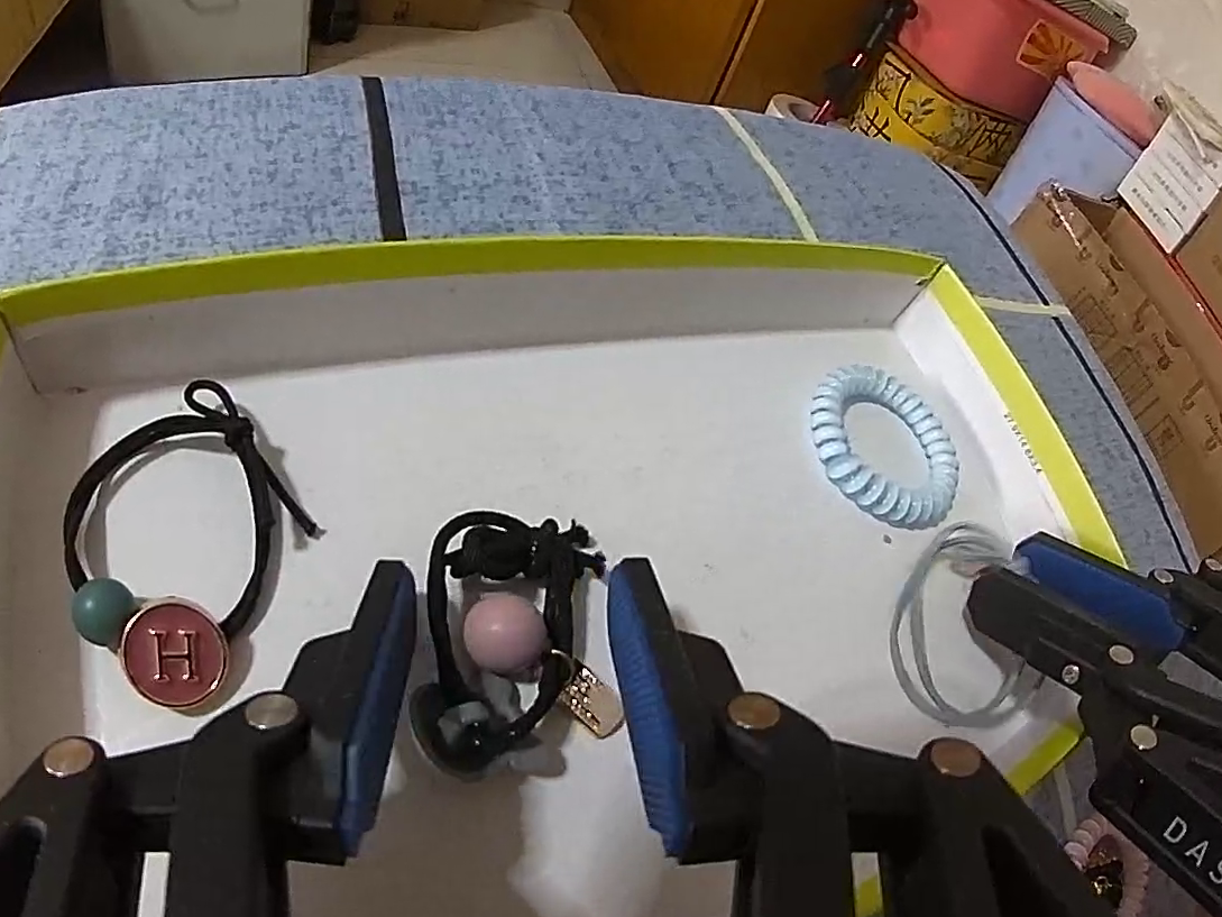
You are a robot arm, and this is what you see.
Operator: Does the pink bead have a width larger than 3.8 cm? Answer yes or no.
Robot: no
